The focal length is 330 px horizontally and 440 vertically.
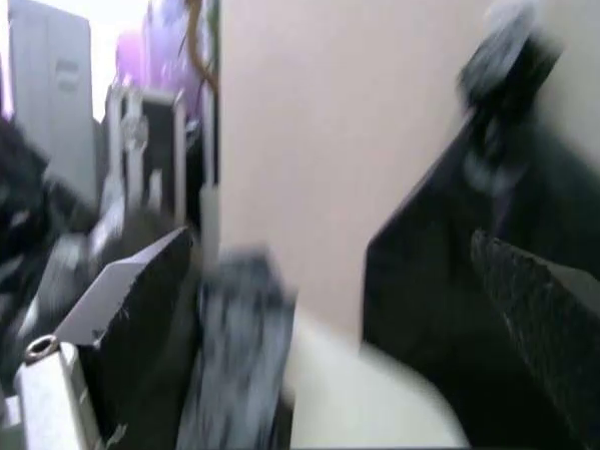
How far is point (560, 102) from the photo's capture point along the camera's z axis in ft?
1.008

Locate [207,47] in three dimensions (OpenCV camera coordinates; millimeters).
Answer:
(-362, -518, 1264)

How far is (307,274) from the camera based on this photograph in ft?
1.828

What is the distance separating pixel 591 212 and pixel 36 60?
1.789 metres

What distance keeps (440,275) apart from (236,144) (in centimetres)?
49.0

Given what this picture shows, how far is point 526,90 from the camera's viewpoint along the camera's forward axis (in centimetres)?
29.7

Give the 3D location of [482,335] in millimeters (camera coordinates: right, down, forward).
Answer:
(188, 85, 336)

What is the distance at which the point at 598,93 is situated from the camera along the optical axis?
28.7cm

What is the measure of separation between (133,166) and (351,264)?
2.941ft

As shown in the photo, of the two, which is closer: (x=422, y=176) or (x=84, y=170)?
(x=422, y=176)

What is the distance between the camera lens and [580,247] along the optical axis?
11.08 inches

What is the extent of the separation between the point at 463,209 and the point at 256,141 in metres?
0.424

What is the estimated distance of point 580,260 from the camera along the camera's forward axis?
11.07 inches

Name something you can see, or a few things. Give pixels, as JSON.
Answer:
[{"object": "bin", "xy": [369, 395]}]

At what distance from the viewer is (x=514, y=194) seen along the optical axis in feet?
1.042

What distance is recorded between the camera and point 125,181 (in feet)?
3.525

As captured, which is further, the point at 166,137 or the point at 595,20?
the point at 166,137

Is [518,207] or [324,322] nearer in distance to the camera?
[518,207]
